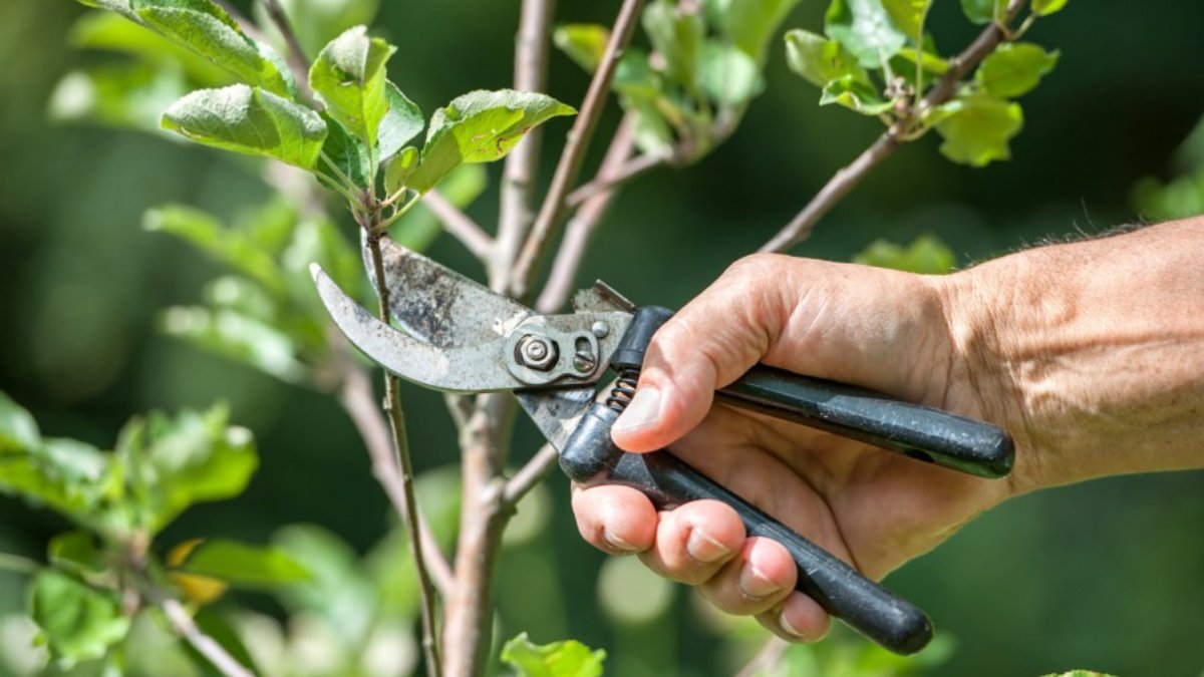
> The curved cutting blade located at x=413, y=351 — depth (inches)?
Maybe 24.4 in.
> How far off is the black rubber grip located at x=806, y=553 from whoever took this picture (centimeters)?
That's 61.4 cm.
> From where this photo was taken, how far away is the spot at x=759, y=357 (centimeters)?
Somewhere near 64.7 cm.
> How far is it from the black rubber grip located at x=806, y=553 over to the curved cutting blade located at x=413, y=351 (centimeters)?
Roughly 12.2 cm in a straight line.
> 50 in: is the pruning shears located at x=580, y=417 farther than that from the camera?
Nope.
